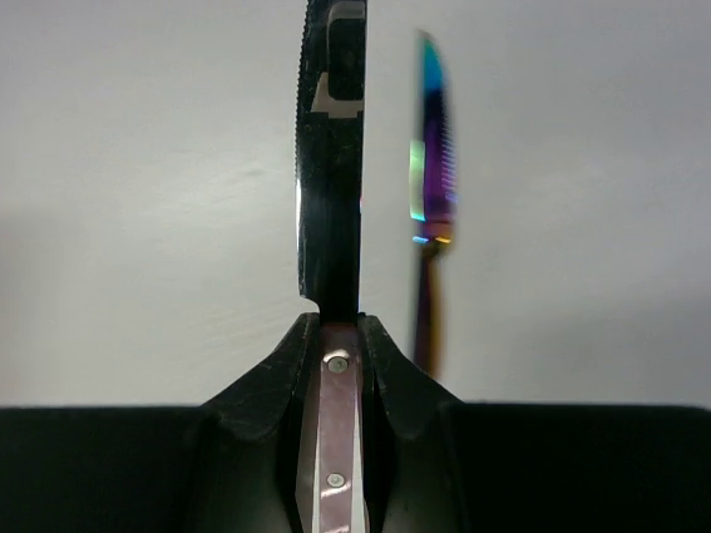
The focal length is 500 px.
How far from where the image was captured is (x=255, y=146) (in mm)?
302

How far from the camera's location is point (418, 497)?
0.049 meters

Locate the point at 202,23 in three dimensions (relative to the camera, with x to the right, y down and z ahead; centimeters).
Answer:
(-9.6, -15.4, 30.3)

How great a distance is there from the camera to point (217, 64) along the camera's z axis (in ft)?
0.994

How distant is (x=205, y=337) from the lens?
12.67 inches

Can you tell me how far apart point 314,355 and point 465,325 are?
185 millimetres

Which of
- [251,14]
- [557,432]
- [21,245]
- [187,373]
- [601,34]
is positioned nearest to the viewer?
[557,432]

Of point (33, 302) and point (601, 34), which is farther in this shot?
point (33, 302)

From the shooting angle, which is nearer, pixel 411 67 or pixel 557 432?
pixel 557 432

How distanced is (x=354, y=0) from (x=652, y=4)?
8.52 inches

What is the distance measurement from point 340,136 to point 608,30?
211 millimetres

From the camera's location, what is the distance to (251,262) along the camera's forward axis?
309 mm

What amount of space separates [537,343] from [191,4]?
29.2 centimetres

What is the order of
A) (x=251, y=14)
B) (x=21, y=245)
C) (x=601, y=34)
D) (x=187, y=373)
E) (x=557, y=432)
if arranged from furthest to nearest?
(x=21, y=245) > (x=187, y=373) > (x=251, y=14) > (x=601, y=34) > (x=557, y=432)

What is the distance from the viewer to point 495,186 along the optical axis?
0.889 ft

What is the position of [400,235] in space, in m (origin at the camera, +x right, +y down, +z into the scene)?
(0.026, -0.018, 0.286)

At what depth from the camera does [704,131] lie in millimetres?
246

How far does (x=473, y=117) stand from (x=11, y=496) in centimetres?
27.3

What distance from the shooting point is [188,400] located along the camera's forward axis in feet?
1.080

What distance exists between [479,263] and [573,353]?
0.069 meters

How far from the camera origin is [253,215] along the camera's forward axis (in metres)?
0.306

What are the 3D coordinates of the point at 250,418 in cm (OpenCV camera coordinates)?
(-1.5, 2.2, 7.2)

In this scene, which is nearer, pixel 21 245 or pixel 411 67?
pixel 411 67
